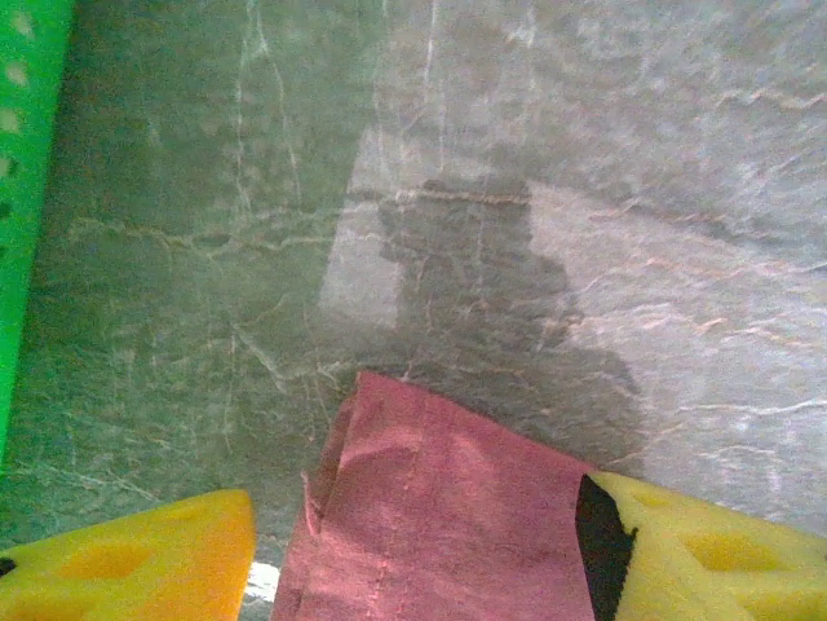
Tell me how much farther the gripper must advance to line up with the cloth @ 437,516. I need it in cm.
0.6 cm
